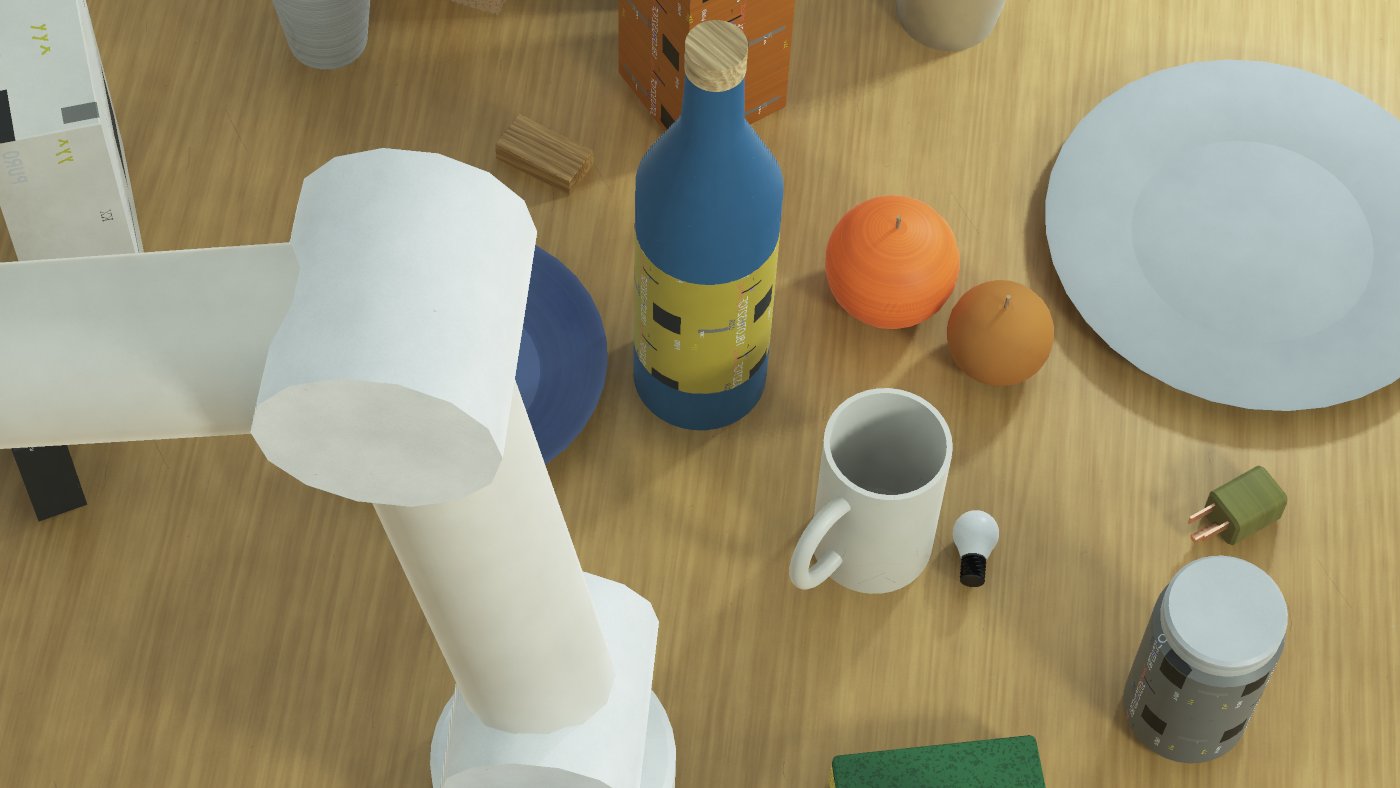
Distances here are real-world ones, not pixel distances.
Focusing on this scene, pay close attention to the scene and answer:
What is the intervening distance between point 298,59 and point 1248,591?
2.197ft

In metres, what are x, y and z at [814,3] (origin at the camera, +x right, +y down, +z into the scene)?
(0.071, -0.241, 1.719)

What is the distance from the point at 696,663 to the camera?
148.7 centimetres

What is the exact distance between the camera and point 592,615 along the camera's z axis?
1.28m

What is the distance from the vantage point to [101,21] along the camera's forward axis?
1697 millimetres

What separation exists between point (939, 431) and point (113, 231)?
17.43 inches

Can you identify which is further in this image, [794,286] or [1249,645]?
[794,286]

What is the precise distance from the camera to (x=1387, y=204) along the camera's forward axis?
5.387 feet

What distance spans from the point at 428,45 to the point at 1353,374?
58.5 cm

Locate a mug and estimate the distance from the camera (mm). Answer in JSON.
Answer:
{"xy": [867, 523], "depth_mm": 1444}

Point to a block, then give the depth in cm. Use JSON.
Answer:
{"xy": [544, 154], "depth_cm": 163.7}

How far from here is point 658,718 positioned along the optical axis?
143.2 centimetres

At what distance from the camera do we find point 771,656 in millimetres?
1490

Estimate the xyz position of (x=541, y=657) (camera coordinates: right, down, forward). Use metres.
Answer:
(-0.071, 0.119, 1.253)

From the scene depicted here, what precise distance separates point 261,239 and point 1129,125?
1.702 ft

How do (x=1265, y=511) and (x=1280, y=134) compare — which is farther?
(x=1280, y=134)

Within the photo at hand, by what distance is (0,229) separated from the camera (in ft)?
5.31

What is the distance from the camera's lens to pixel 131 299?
1062 millimetres

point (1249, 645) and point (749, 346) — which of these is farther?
point (749, 346)
